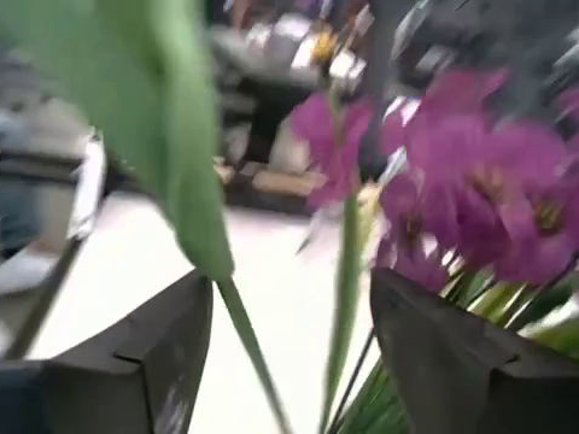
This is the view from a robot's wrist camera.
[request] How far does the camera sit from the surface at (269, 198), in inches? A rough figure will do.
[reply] The surface at (269, 198) sits about 25 inches away.
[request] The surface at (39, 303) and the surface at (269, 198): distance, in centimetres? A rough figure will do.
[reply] About 37 centimetres.
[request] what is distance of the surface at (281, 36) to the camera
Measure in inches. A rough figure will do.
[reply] 38 inches, roughly.
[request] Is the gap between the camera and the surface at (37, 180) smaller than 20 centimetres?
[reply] No.
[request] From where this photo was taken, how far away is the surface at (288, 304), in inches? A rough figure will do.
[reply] It's roughly 18 inches from the lens.
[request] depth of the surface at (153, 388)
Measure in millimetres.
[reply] The surface at (153, 388) sits about 61 millimetres away.
